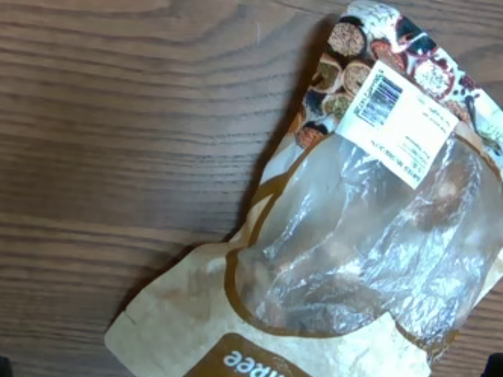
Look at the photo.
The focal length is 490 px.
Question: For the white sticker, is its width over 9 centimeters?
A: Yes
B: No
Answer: B: No

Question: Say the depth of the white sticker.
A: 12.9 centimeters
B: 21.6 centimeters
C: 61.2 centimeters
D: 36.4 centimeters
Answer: B: 21.6 centimeters

